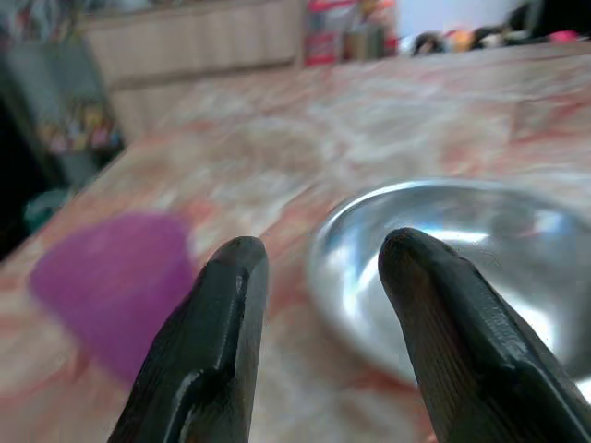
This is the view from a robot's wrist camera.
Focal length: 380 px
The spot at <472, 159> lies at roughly 15 in from the camera.
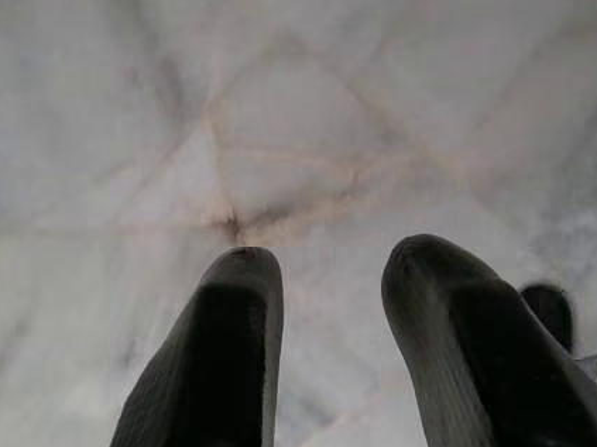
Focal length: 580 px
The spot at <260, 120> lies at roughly 28 in from the camera.
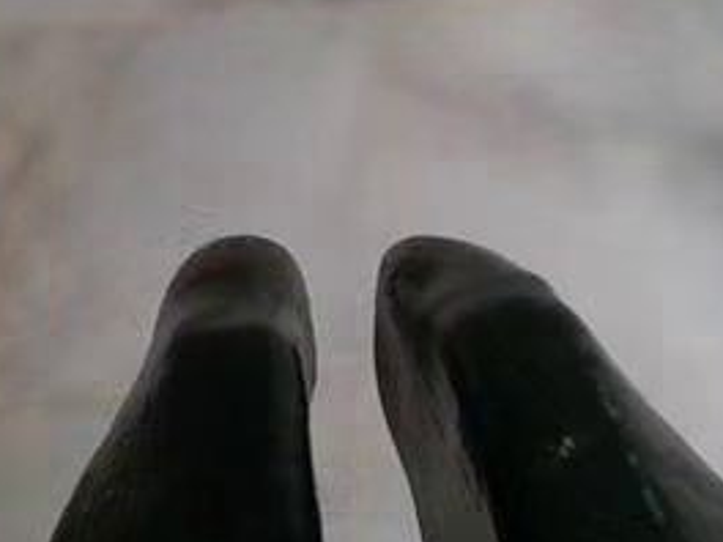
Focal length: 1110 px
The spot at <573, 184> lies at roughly 27 in from the camera.
